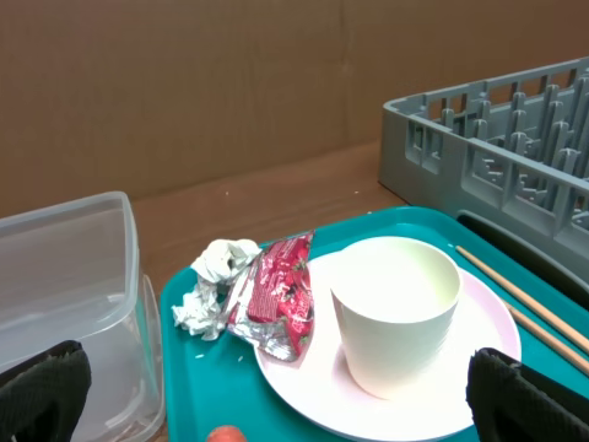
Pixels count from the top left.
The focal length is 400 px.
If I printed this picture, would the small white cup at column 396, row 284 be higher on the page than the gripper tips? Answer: Yes
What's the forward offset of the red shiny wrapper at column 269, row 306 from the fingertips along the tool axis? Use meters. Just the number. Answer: 0.168
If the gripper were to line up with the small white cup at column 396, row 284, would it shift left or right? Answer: right
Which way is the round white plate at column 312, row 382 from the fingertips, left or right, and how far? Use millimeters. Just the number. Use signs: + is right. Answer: 23
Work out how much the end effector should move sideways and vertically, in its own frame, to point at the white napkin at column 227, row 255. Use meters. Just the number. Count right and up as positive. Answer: (-0.044, -0.104)
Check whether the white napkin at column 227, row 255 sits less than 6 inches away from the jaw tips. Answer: No
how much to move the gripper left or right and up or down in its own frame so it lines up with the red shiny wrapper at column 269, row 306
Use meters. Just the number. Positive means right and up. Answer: (-0.007, -0.115)
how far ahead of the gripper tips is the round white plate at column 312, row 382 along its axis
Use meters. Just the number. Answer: 0.126
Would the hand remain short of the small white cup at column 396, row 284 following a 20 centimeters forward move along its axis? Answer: No
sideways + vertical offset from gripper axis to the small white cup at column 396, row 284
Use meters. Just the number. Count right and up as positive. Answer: (0.077, -0.079)
